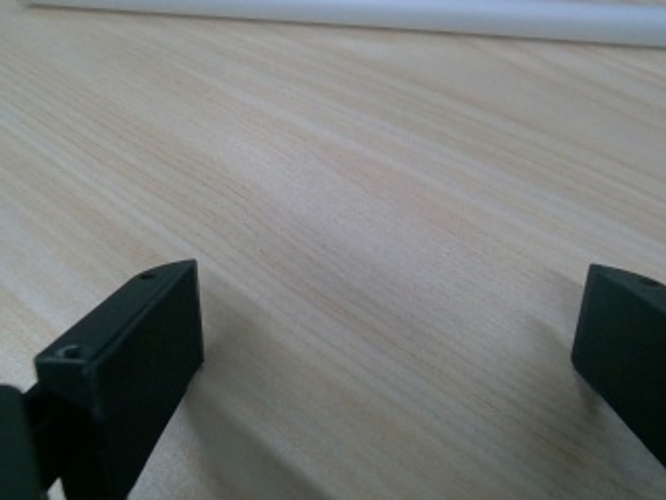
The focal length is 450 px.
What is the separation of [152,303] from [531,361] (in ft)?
0.262

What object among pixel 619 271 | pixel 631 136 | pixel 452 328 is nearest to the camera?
pixel 619 271

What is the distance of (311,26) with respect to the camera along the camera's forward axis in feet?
0.515

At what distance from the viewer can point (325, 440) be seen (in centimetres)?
9.3

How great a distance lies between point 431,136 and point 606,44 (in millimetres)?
76

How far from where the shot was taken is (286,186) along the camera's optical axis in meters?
0.124

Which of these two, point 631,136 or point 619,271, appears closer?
point 619,271

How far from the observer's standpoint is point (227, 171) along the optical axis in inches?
4.98

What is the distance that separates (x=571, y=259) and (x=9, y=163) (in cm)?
15.4

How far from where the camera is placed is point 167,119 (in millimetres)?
136

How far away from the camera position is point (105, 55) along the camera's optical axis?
15.1cm

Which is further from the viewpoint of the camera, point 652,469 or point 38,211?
point 38,211

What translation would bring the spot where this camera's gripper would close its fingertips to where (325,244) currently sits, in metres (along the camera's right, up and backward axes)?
(-0.013, 0.008, -0.003)

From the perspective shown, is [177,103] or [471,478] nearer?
[471,478]

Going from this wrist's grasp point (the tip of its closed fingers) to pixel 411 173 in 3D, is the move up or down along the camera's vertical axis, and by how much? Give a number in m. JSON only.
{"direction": "up", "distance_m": 0.028}

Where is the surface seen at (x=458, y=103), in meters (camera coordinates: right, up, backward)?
(0.039, 0.045, -0.138)

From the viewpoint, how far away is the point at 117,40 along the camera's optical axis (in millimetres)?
154

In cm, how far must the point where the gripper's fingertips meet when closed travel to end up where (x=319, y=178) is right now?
3.3

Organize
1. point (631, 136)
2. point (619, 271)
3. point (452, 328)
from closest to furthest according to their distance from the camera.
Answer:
point (619, 271) → point (452, 328) → point (631, 136)

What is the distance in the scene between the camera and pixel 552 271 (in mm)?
110

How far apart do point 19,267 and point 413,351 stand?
0.098 m

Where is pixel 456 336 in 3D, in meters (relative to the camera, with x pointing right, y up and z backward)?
(0.028, -0.020, -0.103)

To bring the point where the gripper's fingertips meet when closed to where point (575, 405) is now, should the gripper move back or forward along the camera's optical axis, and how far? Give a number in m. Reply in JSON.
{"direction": "back", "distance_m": 0.017}

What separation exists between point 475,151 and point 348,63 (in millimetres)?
52

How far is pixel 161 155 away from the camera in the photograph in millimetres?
130

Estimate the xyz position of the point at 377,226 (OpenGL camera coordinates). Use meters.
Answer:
(0.012, 0.006, -0.117)

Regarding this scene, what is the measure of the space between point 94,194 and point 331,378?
0.266 ft
